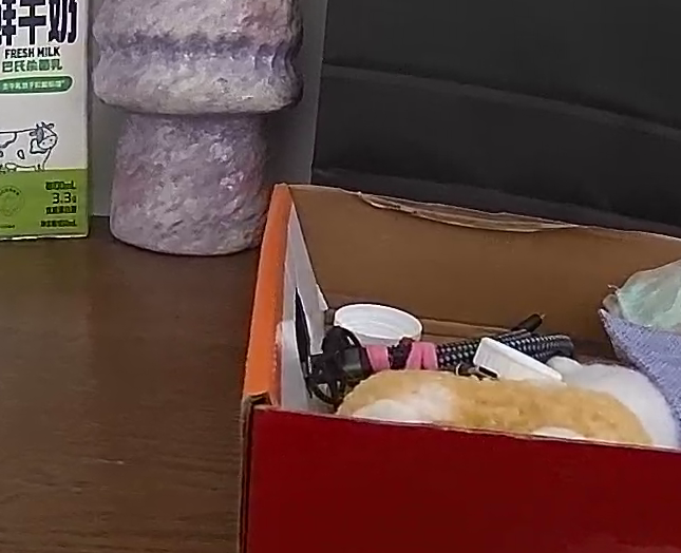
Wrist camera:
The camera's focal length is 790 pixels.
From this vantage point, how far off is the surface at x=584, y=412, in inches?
8.5in
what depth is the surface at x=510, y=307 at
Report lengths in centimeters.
40.7cm
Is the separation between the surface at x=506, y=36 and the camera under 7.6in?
no
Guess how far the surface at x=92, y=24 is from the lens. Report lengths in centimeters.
48.1cm
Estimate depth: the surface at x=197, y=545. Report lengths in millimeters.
230mm
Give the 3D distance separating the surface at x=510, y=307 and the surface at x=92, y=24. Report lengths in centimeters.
31.4cm
